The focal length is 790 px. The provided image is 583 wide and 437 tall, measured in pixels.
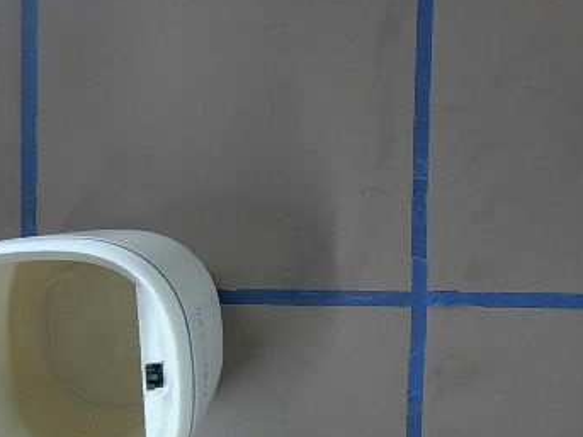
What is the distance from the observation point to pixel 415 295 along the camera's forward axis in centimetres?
48.6

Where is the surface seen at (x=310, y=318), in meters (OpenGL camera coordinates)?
(0.012, -0.063, -0.492)

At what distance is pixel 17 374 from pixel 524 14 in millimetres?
364

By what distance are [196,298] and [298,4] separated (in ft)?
0.629

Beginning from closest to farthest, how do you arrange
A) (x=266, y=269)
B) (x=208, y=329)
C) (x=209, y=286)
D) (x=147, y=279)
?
(x=147, y=279) → (x=208, y=329) → (x=209, y=286) → (x=266, y=269)

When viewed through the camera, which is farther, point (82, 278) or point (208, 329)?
point (82, 278)

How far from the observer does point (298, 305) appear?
492 mm

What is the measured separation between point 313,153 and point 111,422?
0.672 feet

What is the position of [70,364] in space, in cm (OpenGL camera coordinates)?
(-13.5, -9.0, -50.1)

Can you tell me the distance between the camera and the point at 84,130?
497mm

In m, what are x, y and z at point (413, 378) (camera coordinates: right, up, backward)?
(0.077, -0.101, -0.489)

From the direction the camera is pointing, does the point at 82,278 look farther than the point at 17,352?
Yes

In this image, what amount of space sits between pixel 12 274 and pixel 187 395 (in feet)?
0.466

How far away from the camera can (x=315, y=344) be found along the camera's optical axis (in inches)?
19.41

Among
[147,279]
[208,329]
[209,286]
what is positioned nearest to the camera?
[147,279]

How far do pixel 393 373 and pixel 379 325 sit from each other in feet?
0.104

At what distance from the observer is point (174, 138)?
493mm

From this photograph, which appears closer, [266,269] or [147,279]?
[147,279]

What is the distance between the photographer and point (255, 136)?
0.489 meters

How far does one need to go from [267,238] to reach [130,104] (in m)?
0.117

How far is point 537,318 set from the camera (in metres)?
0.480

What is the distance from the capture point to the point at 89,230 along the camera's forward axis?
501mm

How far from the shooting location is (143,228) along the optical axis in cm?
49.7
